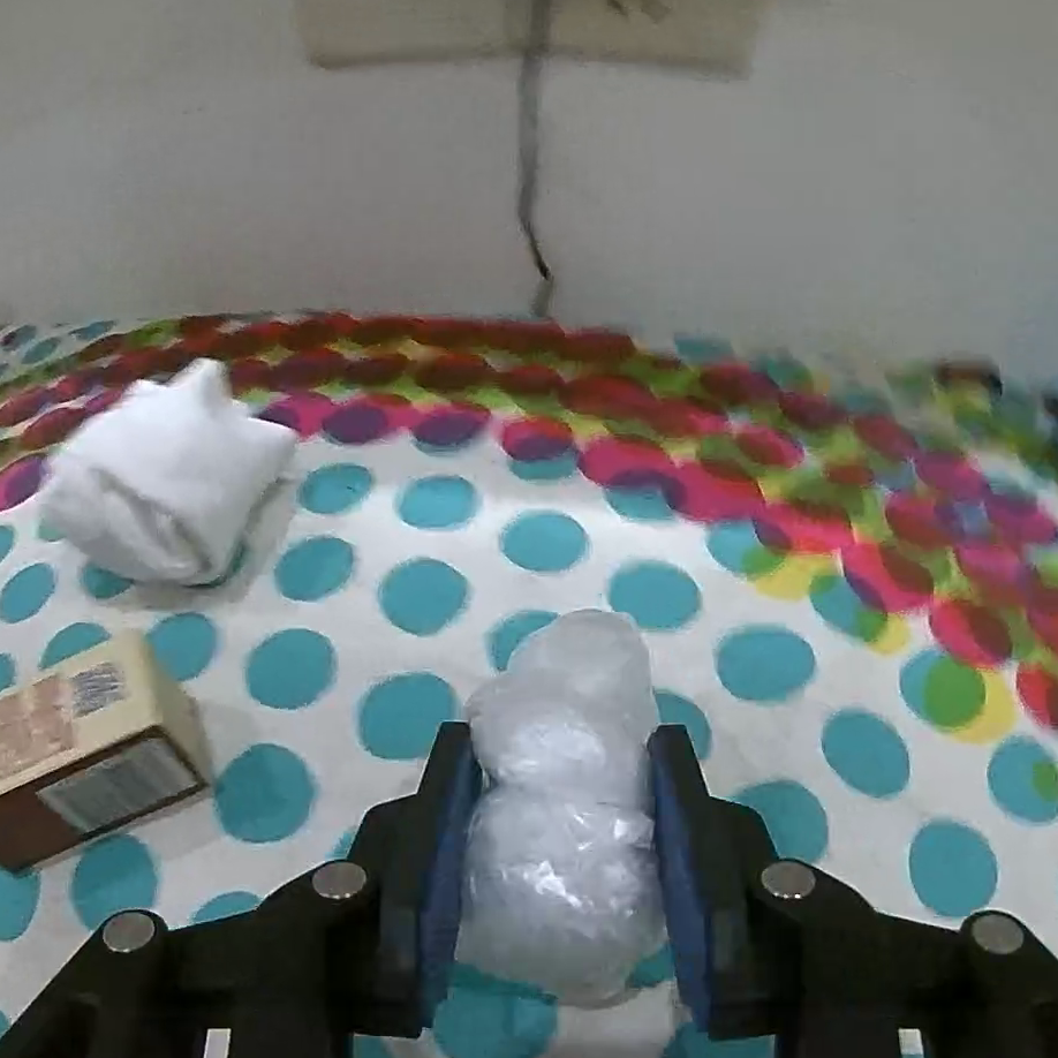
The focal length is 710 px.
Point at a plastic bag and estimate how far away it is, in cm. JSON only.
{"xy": [561, 888], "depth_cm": 9.0}
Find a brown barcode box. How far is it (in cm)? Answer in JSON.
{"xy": [100, 741], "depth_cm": 11.5}
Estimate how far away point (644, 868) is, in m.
0.10
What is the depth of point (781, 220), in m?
0.25
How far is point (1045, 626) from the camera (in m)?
0.18
